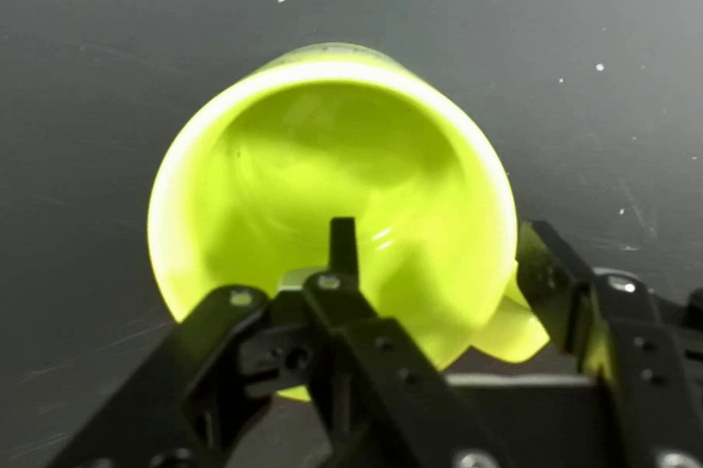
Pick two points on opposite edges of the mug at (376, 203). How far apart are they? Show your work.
Real span ≈ 8.8 cm
Edge pixels: (161, 164), (516, 229)
Apparent span = √((516 − 161)² + (229 − 164)²) = 361 px
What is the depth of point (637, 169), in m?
0.226
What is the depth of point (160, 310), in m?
0.246
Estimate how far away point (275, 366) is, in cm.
11.7
